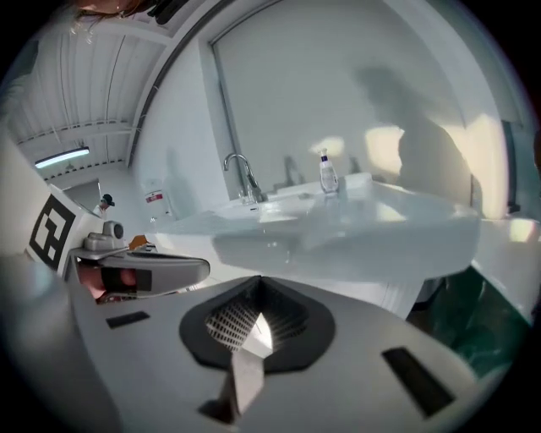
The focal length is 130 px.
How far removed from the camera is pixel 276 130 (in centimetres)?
64.3

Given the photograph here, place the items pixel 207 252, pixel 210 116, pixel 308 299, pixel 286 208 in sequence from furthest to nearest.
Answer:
pixel 210 116 → pixel 286 208 → pixel 207 252 → pixel 308 299

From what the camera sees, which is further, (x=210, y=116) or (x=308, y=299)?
(x=210, y=116)

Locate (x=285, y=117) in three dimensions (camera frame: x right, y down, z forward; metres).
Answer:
(0.100, -0.542, 0.598)

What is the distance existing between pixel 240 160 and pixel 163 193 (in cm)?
106.1

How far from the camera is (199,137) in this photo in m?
0.747

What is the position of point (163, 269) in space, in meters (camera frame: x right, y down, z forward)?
(-0.089, 0.045, 0.087)

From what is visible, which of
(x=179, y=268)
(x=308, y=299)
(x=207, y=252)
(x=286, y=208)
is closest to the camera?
(x=308, y=299)

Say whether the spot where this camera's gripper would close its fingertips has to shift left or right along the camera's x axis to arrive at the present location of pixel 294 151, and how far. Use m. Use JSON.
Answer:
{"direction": "right", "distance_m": 0.155}

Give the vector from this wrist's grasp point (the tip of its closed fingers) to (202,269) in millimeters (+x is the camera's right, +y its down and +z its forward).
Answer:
(-61, 3, 14)

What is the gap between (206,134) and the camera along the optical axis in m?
0.712

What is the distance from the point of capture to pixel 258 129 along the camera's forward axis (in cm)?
69.1

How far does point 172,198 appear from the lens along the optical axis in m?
1.185

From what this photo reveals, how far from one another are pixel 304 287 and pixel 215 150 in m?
0.857

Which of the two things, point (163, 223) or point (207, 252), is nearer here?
point (207, 252)

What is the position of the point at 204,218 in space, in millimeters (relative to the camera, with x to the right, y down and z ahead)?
(-348, 13, 675)

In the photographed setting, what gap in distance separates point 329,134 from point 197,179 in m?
0.915

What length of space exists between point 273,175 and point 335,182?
1.343 feet

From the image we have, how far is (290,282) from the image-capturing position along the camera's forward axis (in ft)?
0.319

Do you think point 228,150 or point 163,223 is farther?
point 163,223

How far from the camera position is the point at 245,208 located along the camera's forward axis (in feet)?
1.979

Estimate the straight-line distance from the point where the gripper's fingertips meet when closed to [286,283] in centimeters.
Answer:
2.5

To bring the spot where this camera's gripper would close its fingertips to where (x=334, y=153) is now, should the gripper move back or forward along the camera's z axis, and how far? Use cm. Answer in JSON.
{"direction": "forward", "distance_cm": 44.2}

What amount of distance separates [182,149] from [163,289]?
1.188 meters

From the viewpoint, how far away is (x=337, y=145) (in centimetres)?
52.9

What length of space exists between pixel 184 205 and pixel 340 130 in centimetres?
130.7

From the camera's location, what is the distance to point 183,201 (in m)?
1.084
